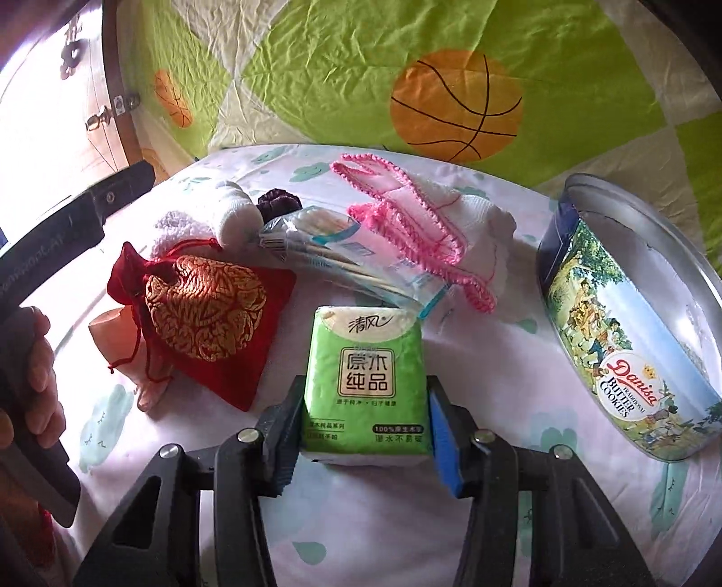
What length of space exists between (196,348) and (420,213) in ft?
0.454

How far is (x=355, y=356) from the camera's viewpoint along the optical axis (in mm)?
111

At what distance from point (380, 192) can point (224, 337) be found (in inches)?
4.48

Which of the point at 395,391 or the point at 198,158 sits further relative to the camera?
the point at 198,158

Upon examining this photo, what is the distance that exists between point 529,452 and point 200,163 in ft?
1.896

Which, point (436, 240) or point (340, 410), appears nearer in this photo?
point (340, 410)

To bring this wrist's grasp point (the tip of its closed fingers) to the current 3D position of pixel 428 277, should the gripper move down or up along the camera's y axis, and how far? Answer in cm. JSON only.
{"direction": "up", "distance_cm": 5.4}

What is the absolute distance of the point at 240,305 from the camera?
125mm

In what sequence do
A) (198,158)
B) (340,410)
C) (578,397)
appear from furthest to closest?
1. (198,158)
2. (578,397)
3. (340,410)

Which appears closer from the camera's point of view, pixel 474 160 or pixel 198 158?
pixel 474 160

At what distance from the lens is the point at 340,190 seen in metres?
0.267

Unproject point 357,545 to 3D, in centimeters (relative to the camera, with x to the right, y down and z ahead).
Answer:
(-0.3, 9.6, 8.4)

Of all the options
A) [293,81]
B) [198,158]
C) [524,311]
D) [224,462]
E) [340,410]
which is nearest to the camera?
[224,462]

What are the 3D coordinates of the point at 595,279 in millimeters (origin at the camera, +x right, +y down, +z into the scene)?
(121, -17, 107)

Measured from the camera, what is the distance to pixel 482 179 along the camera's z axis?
0.922ft

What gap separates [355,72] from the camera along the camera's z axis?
0.230 meters

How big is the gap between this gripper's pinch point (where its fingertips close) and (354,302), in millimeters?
55

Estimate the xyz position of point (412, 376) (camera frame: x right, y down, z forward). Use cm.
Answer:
(1.9, 2.6, 10.6)

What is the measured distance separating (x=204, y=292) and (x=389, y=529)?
13.6cm

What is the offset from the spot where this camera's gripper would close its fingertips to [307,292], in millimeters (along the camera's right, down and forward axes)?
(-36, -48, 40)

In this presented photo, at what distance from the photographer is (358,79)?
23.7 centimetres

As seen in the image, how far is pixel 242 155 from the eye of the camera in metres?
0.385

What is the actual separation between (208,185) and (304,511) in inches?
15.08

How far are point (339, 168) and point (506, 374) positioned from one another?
0.493 feet

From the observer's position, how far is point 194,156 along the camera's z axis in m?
0.491

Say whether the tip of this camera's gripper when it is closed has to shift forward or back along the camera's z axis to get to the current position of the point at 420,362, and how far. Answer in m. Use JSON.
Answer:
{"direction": "back", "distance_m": 0.018}

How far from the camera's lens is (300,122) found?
321mm
